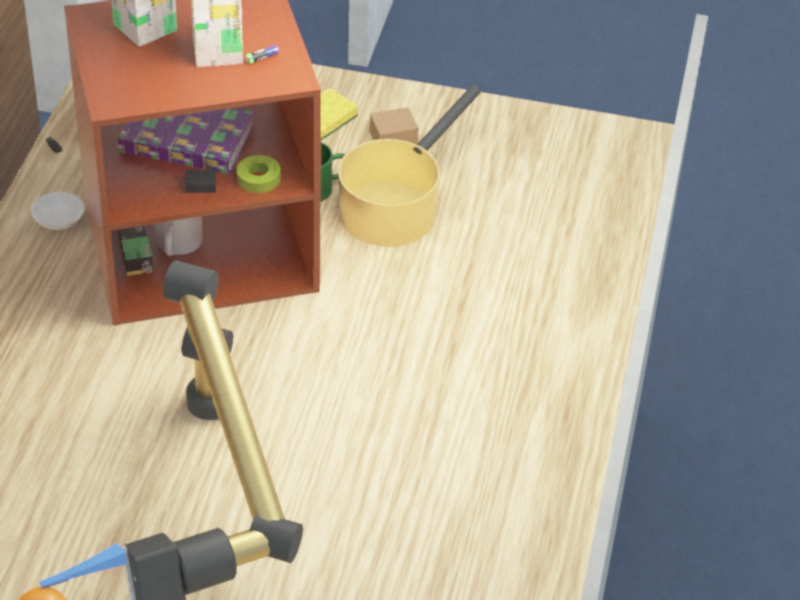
Comparing the spot at (170, 80) with the pot at pixel (394, 185), the nearer to the camera is the spot at (170, 80).
The range from the camera to the block at pixel (200, 181) is 296 centimeters.
The box at pixel (394, 125) has a depth from the camera of 338 centimeters.
The estimated depth of the spot at (79, 200) from the camera is 324 centimeters.
In this image, the depth of the spot at (374, 173) is roughly 331 centimeters.
